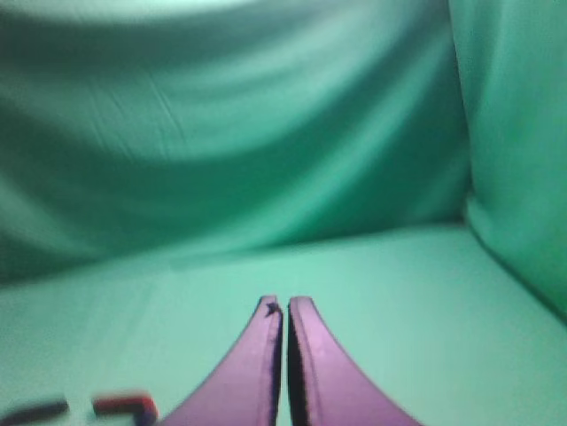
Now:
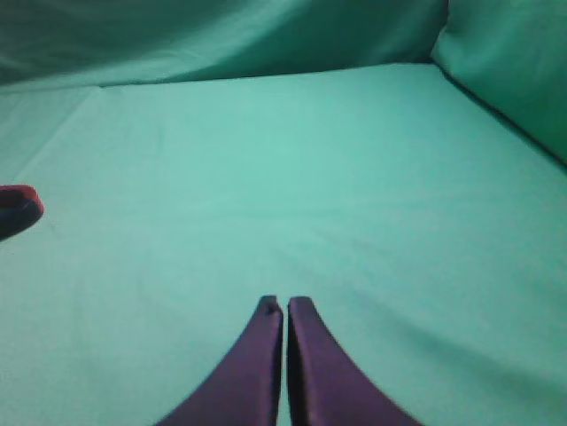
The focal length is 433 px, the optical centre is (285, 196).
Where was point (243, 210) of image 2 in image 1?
out of view
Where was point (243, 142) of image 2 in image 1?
hidden
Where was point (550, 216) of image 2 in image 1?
out of view
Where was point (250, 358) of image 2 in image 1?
on the gripper
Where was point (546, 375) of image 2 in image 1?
out of view
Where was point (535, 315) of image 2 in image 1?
out of view
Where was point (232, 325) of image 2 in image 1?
out of view
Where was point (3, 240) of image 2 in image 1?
out of view
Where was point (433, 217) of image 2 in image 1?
out of view
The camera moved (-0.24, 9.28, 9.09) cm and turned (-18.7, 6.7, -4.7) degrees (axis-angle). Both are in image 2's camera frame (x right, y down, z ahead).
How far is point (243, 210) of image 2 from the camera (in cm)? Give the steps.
Match in image 1: out of view, so can't triangulate
Depth: about 39.5 cm
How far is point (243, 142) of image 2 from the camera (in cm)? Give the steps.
Match in image 1: hidden, so can't triangulate
Depth: about 49.2 cm
